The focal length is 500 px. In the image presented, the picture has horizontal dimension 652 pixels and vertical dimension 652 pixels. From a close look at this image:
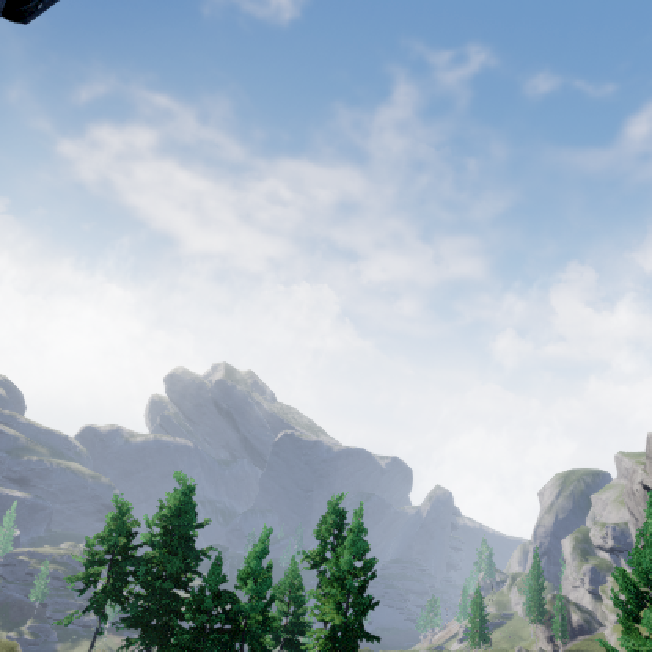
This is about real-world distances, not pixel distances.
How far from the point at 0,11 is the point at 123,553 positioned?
1453 inches

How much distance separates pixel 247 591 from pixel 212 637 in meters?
2.69

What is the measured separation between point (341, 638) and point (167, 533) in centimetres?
1276

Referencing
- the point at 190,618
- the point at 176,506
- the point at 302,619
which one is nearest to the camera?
the point at 190,618

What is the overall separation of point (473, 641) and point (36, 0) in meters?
89.9

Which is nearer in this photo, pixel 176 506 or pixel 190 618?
pixel 190 618

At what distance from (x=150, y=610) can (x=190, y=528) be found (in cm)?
504

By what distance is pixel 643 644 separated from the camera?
2143 centimetres

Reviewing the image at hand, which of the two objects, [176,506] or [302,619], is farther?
[302,619]

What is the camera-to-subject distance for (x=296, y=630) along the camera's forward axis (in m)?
48.2

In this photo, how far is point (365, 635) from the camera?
3222cm

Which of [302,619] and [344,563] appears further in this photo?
[302,619]

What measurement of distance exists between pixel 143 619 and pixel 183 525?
524cm

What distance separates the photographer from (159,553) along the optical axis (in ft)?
103

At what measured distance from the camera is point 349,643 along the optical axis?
31.8m

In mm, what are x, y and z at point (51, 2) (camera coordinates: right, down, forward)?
(-1399, -1669, 2670)

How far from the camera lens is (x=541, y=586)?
7652 centimetres

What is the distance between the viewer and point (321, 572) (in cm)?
3705

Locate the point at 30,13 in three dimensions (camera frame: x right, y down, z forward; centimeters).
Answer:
(-144, -154, 256)

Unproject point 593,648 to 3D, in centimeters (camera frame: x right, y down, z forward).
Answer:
(3996, 4773, 7262)

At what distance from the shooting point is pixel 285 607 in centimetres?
4850

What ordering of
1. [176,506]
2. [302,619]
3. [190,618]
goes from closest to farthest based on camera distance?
1. [190,618]
2. [176,506]
3. [302,619]

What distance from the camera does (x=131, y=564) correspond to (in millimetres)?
31365
